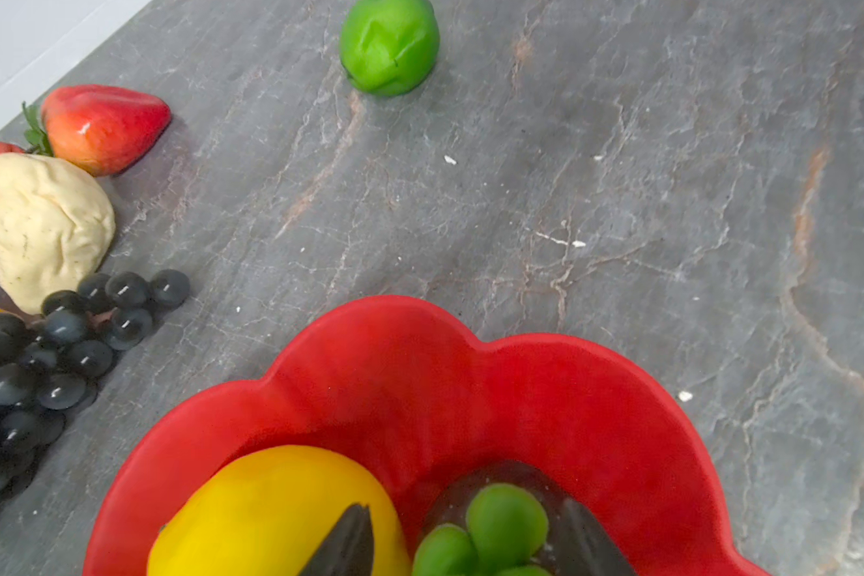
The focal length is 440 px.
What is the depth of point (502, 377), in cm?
15.5
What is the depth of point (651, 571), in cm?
13.6
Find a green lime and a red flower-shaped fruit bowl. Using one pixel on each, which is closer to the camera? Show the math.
Green lime: at (391, 23), depth ≈ 24.8 cm
Red flower-shaped fruit bowl: at (383, 387), depth ≈ 17.8 cm
Comparison: 17.8 < 24.8
Closer to the camera: red flower-shaped fruit bowl
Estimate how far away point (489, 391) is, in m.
0.160
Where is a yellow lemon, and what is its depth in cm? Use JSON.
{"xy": [231, 552], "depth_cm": 12.8}
